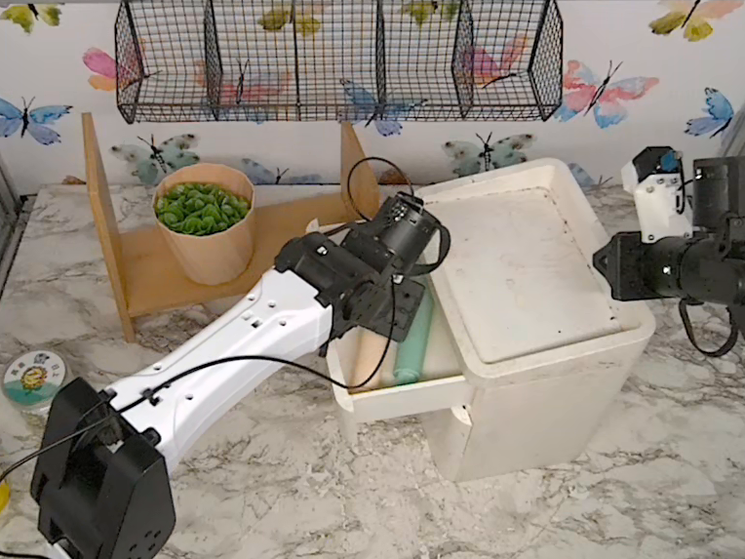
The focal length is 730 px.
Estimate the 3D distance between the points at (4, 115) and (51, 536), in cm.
79.0
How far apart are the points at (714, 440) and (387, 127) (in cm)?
65.3
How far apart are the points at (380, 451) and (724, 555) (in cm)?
42.0
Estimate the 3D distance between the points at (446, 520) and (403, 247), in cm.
40.3
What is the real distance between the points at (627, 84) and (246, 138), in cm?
59.9
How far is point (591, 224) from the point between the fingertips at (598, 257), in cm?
4.0
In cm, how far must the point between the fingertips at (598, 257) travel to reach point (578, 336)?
10.4
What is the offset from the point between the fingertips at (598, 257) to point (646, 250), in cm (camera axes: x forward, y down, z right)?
-10.9, -0.4, 0.5
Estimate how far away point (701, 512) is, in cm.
89.9
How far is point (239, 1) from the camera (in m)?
0.95
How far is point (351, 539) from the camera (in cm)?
88.2
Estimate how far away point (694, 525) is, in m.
0.89
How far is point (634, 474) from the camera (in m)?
0.93
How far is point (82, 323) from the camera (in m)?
1.08
